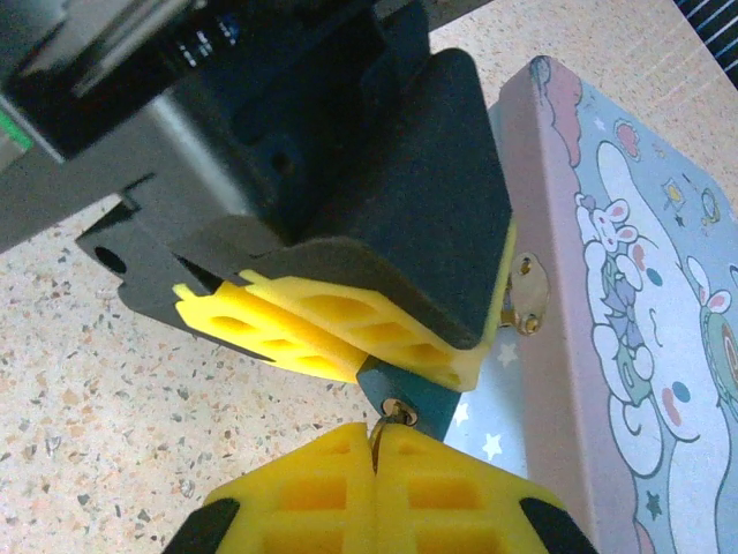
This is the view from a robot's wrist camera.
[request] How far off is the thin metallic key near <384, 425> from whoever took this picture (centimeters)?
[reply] It's 9.0cm away.
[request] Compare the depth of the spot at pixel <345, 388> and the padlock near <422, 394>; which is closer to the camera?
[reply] The padlock near <422, 394> sits closer.
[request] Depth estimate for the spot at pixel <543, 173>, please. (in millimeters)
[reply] About 124mm from the camera.
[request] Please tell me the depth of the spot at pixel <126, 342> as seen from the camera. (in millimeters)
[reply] 153mm, roughly.
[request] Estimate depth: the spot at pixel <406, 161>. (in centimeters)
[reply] It's roughly 6.0cm from the lens.
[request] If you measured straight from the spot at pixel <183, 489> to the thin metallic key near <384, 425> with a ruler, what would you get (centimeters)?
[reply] Looks like 9.1cm.
